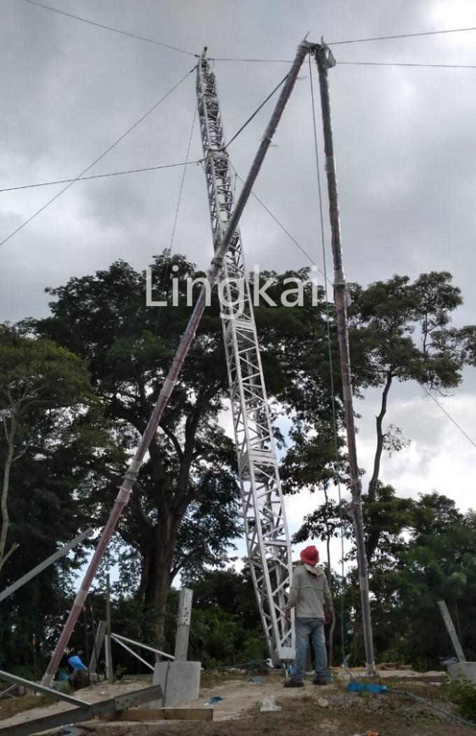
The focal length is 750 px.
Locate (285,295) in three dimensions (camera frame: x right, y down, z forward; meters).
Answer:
(1.62, -2.50, 25.72)

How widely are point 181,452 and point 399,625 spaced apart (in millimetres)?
10255

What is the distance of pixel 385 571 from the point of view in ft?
70.4

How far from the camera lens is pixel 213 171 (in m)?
25.0

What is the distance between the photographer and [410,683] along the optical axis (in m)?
9.77

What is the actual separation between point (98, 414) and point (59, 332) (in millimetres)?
5194

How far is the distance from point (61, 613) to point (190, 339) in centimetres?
1812

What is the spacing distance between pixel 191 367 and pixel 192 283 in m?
3.06

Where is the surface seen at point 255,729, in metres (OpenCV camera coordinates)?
(0.16, 3.33, 6.92)

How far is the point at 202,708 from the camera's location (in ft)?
25.1

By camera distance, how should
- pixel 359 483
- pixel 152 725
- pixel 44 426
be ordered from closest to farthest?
pixel 152 725, pixel 359 483, pixel 44 426

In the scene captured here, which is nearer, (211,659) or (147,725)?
(147,725)

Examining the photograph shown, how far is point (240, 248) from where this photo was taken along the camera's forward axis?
24219 mm

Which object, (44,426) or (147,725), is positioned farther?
(44,426)

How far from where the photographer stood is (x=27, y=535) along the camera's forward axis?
24.2 meters

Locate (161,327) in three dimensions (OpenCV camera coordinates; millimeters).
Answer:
(-2648, -1403, 25906)

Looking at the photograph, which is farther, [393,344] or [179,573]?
[179,573]

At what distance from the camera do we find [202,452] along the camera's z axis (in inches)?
1099

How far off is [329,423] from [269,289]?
529 centimetres

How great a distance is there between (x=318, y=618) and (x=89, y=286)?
1936 centimetres

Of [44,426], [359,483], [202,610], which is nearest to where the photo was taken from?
[359,483]

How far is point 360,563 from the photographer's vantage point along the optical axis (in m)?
10.2

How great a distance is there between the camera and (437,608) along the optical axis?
16047 millimetres
